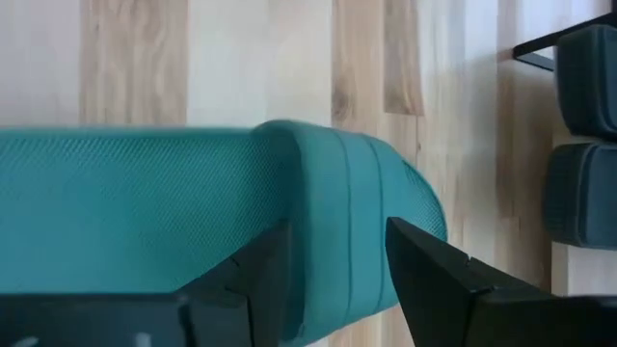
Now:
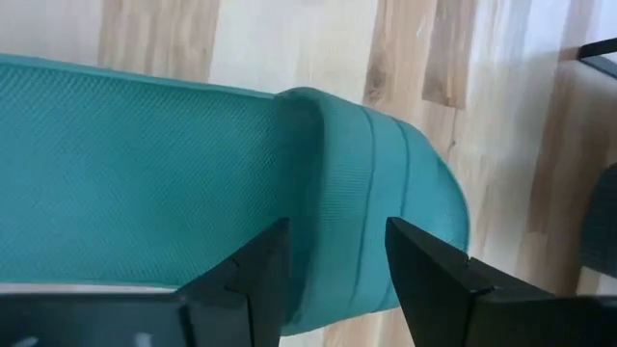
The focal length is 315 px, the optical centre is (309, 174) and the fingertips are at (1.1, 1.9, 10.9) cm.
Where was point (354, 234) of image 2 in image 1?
[345, 244]
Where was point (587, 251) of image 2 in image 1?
[550, 226]
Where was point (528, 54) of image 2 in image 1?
[470, 59]
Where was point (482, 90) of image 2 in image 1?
[436, 96]
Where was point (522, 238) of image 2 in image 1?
[496, 225]
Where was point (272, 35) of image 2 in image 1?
[240, 75]
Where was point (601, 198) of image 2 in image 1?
[553, 177]
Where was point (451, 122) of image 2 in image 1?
[414, 129]
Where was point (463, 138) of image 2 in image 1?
[427, 141]
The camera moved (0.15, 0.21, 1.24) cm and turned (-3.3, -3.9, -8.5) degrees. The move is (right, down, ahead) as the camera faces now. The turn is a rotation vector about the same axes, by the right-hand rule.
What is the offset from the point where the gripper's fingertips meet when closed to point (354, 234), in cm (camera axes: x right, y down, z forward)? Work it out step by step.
Match in image 1: (345, 244)
Lens distortion: small
Corrected for the turn = (345, 244) rotated by (3.3, 3.9, 8.5) degrees = (357, 232)
Shift in x = 357 − 354 = 3 px, too small to triangulate
Depth by eye ≈ 12.7 cm
Right of the camera = (x − centre x) × depth / focal length = (354 − 309) × 12.7 / 315 = 1.8 cm
Down from the camera = (y − centre y) × depth / focal length = (234 − 174) × 12.7 / 315 = 2.4 cm
Offset = (right, down, depth) − fingertips = (1.8, 2.4, 12.7) − (1.1, 1.9, 10.9) = (0.7, 0.5, 1.8) cm
Between the fingers? maybe
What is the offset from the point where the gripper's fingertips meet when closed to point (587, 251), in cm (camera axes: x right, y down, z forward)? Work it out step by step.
Match in image 1: (550, 226)
Lens distortion: small
Corrected for the turn = (550, 226) rotated by (3.3, 3.9, 8.5) degrees = (573, 248)
Shift in x = 573 − 587 = -14 px
Pixels from centre = 573 − 309 = 264 px
Depth = (focal length × move right − pixels from centre × move ahead) / shift = (315 × 0.15 − 264 × 1.24) / (-14) = (47.25 − 327.36) / (-14) = -280.11 / (-14) = 20.0 cm
Right of the camera ≈ 17.9 cm
Down from the camera ≈ 4.9 cm
Offset = (right, down, depth) − fingertips = (17.9, 4.9, 20.0) − (1.1, 1.9, 10.9) = (16.8, 3.0, 9.1) cm
Between the fingers? no
